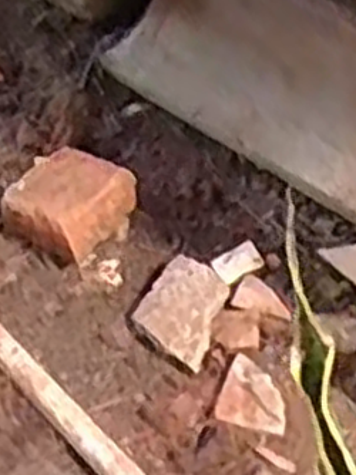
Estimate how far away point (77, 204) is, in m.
0.805
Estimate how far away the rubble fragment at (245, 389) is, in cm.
72.6
